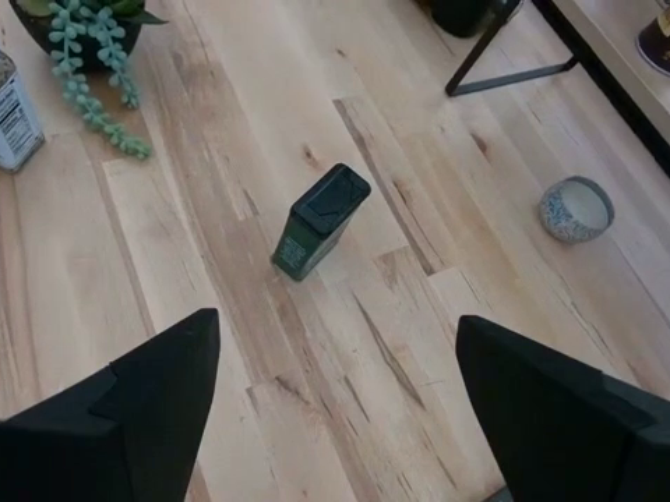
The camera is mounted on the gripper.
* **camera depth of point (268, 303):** 0.341 meters
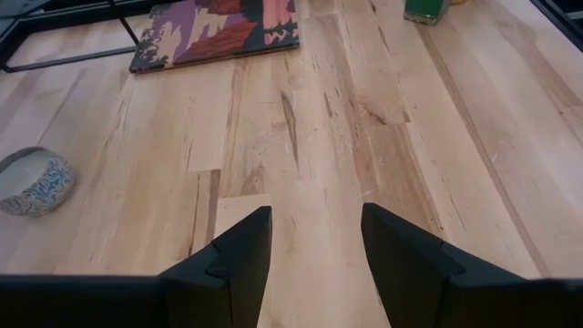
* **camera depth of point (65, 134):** 0.327 meters
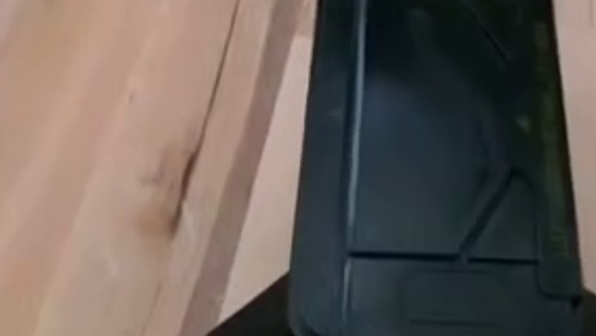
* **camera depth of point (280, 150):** 0.176 meters
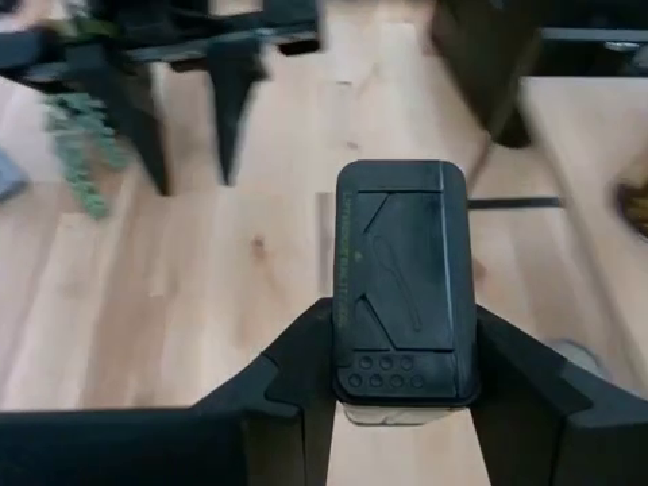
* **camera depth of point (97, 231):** 0.388 meters
